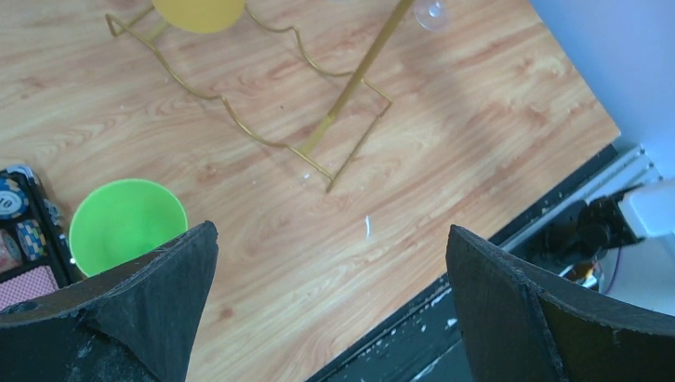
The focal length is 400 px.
Which has the lower depth value, the spot at pixel [205, 375] or the spot at pixel [562, 355]? The spot at pixel [562, 355]
Distance of the spot at pixel [537, 370] from camera < 15 cm? Yes
How far is the spot at pixel [401, 233] from the spot at pixel [365, 166]? A rough figure will do. 10 cm
Along the viewing direction, how far away is the spot at pixel [401, 233]? A rough figure will do. 56 cm
Measure how far the spot at pixel [3, 123] and the spot at pixel [562, 355] are from each other. A rough figure will do. 56 cm
how far away is the spot at pixel [3, 123] from the camera in this shot
A rough figure will do. 44 cm
Work out how far the spot at pixel [50, 1] is from the camera's viewpoint. A rough figure will do. 49 cm
Is the spot at pixel [365, 166] at less than 30 cm from the camera? No
